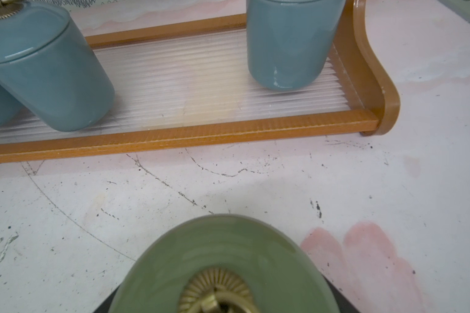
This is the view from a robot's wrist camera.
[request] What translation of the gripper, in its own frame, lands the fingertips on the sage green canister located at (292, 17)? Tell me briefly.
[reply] Shift 4.9 cm to the right, 11.2 cm up and 11.1 cm forward.
